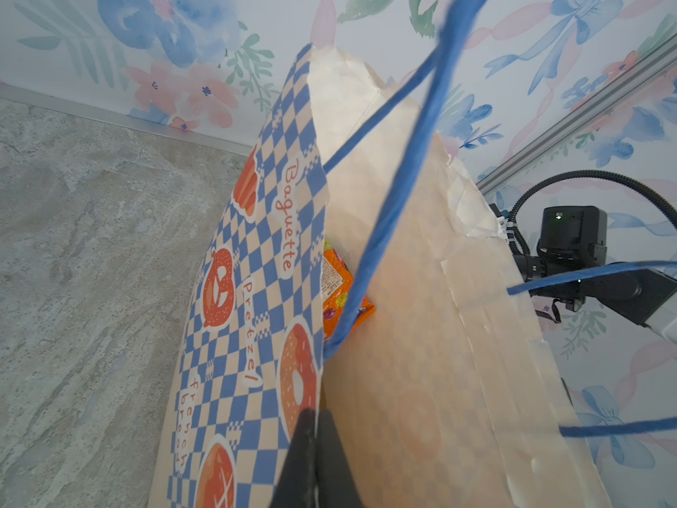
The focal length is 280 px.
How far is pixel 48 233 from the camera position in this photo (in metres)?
0.276

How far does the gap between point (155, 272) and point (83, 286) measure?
6.6 cm

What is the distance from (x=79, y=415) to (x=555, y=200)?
93.6cm

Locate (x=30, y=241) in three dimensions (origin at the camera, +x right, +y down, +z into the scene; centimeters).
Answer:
(-31.2, -1.2, 26.5)

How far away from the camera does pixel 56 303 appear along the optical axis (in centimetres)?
25.6

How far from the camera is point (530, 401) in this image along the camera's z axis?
18.4 centimetres

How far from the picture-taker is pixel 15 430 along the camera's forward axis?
0.209 m

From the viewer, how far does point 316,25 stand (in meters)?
0.387

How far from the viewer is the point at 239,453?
113 mm

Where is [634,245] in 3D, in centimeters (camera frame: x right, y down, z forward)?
(59.6, -1.6, 62.0)

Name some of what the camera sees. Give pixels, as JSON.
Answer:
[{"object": "paper bag", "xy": [253, 264]}]

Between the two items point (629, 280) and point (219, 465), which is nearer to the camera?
point (219, 465)

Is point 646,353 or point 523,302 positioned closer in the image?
point 523,302

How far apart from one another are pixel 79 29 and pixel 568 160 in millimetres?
928

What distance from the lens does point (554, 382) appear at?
17.9 cm

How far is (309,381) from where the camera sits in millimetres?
82

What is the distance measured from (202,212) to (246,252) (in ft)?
0.915

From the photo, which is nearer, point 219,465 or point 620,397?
point 219,465
